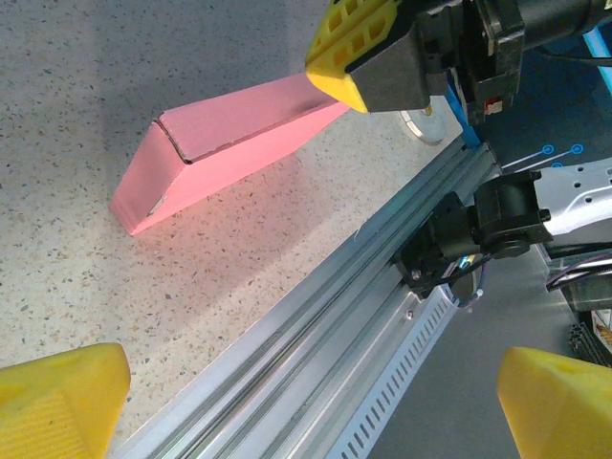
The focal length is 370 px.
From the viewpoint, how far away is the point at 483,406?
491 mm

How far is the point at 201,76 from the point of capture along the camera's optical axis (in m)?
0.361

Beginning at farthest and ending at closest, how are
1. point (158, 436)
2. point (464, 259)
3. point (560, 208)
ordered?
point (464, 259) > point (560, 208) > point (158, 436)

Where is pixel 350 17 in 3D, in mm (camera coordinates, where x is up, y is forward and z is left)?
(109, 191, -23)

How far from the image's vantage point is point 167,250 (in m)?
0.297

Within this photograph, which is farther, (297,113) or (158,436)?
(158,436)

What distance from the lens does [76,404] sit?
76 mm

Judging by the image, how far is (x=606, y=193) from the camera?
357 mm

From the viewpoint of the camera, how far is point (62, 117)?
27.6 cm

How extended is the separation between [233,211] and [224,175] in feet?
0.218

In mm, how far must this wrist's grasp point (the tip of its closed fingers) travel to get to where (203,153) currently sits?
132

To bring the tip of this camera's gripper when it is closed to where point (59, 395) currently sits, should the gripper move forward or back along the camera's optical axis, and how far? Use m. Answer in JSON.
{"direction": "back", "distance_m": 0.023}

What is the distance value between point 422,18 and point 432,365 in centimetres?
40.1

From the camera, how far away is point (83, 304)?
0.252m

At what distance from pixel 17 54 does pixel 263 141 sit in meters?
0.197

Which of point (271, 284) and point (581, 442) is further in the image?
point (271, 284)

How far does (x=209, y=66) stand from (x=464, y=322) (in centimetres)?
45.5

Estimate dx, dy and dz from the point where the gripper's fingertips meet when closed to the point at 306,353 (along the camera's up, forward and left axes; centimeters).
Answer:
(-8.3, 25.7, 0.1)

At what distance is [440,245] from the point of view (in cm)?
48.6

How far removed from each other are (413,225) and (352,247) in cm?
12.9

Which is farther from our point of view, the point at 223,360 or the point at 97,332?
the point at 223,360

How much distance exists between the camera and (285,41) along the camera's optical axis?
450mm

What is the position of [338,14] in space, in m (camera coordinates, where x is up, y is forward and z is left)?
(0.115, 0.198, -0.017)

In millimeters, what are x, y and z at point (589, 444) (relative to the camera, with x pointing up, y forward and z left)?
(-37, 64, -49)

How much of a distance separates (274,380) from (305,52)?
383 mm

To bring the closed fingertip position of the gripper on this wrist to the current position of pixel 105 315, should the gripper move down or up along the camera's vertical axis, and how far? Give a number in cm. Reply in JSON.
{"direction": "down", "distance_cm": 2.6}

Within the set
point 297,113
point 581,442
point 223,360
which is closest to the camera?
point 581,442
